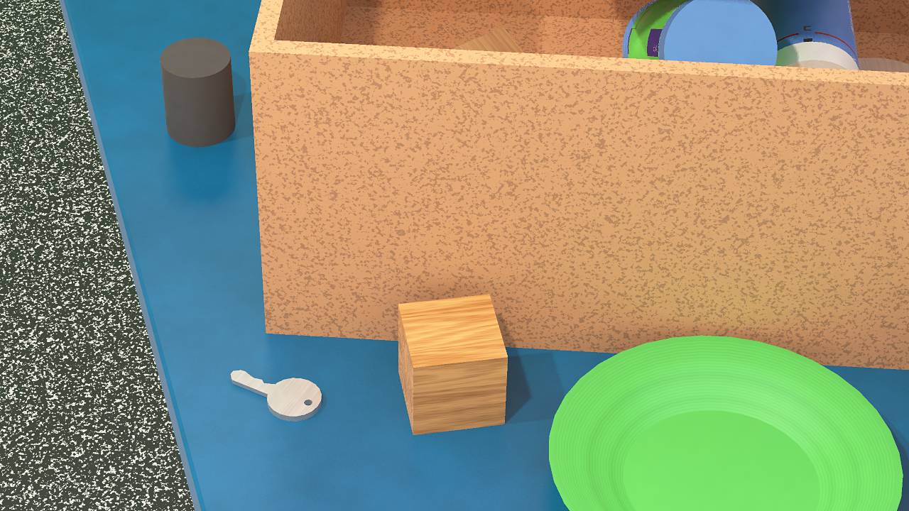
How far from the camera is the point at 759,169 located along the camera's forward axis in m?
0.908

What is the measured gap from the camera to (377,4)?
1210mm

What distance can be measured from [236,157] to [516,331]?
8.38 inches

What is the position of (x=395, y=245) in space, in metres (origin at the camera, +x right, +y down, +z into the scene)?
(-0.028, -0.005, 0.952)

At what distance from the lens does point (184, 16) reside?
1206 millimetres

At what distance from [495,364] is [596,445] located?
6.0 centimetres

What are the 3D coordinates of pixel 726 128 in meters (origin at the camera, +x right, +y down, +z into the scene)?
(0.122, -0.057, 0.894)

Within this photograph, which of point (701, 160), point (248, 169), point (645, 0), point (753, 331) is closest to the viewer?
point (701, 160)

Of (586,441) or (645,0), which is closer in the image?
(586,441)

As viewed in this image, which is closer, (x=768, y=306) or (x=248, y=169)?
(x=768, y=306)

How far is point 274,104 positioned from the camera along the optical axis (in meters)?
0.902

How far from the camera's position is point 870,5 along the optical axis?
1188 mm

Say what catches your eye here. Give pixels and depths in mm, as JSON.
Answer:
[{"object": "block", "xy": [452, 364], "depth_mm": 917}]

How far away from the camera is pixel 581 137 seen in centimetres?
90.3

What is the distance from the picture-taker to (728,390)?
3.139 ft

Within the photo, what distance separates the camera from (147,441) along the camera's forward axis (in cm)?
191.5

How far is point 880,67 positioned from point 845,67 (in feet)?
0.293

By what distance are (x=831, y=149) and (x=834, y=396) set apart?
0.123 metres
